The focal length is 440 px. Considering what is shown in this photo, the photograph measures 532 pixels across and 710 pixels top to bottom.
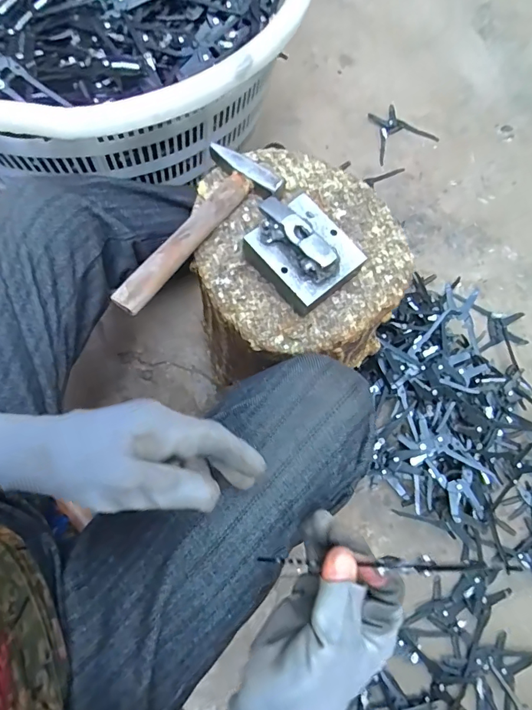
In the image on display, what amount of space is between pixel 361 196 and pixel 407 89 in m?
0.710

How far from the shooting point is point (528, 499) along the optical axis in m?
0.701

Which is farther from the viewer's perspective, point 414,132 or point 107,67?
point 414,132

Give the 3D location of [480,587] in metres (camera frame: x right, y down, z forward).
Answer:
(0.318, 0.346, 0.654)

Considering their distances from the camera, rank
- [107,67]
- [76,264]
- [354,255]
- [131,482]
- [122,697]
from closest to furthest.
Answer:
[131,482] < [122,697] < [354,255] < [76,264] < [107,67]

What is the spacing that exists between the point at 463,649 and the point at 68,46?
974 millimetres

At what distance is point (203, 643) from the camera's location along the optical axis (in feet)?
1.100

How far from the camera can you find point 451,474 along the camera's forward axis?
668 mm

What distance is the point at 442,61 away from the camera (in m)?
1.084

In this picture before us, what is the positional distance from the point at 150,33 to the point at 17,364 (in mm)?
467

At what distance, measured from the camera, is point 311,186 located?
0.503 meters

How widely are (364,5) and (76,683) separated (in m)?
1.435

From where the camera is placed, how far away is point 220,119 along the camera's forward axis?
0.611m

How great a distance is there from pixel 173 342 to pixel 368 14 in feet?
3.256

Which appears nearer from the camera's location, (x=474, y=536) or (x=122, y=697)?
(x=122, y=697)

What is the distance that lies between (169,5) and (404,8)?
83.6 centimetres

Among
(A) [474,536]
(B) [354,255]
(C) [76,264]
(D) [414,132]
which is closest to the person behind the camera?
(B) [354,255]

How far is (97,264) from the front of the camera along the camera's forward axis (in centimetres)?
51.6

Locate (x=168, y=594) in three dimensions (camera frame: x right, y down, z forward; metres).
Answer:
(-0.072, 0.177, 0.321)

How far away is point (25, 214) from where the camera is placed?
45.5cm

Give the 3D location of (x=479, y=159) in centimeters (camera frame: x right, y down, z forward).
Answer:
(44.6, -40.9, 95.3)

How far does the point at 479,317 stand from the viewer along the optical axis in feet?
2.656

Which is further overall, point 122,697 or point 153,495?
point 122,697
